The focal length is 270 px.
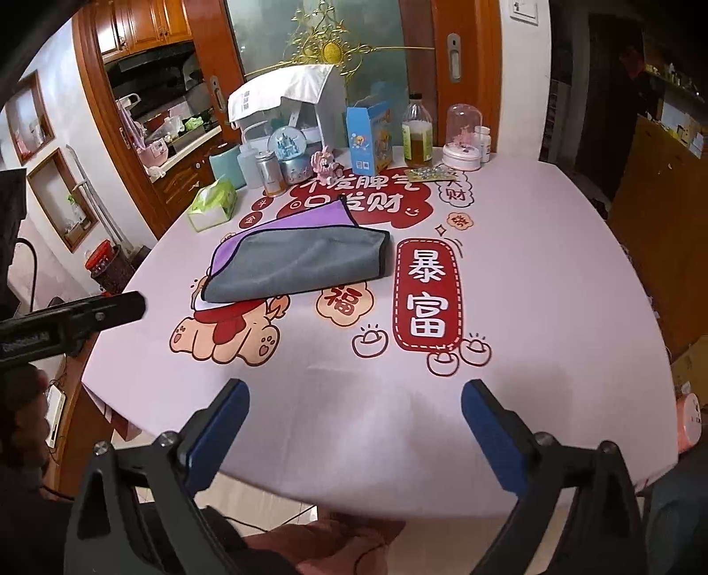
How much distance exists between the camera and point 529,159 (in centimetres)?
64.1

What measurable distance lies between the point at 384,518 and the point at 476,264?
1.218 ft

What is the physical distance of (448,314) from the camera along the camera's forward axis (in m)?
0.346

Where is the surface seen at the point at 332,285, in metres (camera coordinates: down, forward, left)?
(-0.028, 0.394, 0.032)

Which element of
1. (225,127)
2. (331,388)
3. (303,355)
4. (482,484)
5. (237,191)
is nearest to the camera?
(482,484)

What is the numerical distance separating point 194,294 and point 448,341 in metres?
0.431

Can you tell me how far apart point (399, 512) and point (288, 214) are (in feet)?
1.823

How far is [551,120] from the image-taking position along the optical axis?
72.28 inches

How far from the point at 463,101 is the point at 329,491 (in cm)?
93.4

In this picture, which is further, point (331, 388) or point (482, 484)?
point (331, 388)

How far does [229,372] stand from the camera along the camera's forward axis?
0.331 meters

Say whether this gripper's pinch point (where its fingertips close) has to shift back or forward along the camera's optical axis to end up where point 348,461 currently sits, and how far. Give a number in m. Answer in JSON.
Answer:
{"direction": "forward", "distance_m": 0.121}

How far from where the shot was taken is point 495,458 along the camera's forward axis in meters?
0.077

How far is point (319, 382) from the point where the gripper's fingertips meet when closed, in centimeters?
19.5

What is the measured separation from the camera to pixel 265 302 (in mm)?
397

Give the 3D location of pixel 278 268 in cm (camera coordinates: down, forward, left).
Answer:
(-5.7, 41.7, 12.2)

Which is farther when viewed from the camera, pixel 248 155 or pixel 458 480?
pixel 248 155

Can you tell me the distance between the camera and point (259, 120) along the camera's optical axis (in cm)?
59.1

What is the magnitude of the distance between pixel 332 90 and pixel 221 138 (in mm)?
1533

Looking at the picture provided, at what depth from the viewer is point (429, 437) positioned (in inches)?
10.04

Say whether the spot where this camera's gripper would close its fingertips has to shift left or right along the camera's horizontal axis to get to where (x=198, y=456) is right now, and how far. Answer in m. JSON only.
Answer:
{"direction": "left", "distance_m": 0.051}

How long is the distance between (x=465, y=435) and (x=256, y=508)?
1.039m

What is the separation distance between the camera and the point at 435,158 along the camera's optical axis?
64.2 centimetres

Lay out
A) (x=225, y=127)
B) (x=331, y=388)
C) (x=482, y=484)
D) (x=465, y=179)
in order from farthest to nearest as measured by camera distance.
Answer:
(x=225, y=127) > (x=465, y=179) > (x=331, y=388) > (x=482, y=484)

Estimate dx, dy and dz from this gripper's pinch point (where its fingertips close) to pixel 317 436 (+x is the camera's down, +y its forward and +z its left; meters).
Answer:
(0.108, 0.142, 0.042)

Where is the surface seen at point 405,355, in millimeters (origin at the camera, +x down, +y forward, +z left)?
(61, 318, -61)

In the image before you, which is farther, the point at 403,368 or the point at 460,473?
the point at 403,368
